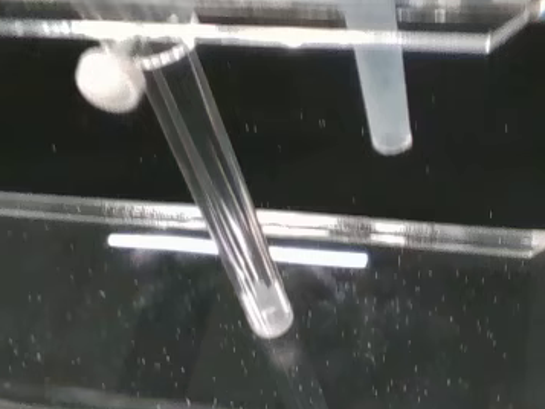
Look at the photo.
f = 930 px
- Estimate the camera's range to the spot at pixel [359, 289]. Use cm. No need to be exact.
= 34
- The spot at pixel [382, 202]: less than 55cm from camera?
= Yes.
- Is the spot at pixel [470, 83] in front of the spot at pixel [206, 186], as seen from the camera?
= No.
- Please tell me the depth of the spot at pixel [495, 399] as seen from the camera. Use cm. No need to be exact.
= 30
- So how far away from us is the spot at pixel [272, 113] in this picture? Use cm. No need to be exact.
= 41
- How far does the camera sit from the spot at pixel [417, 261]? Use cm. No need to be exact.
= 34
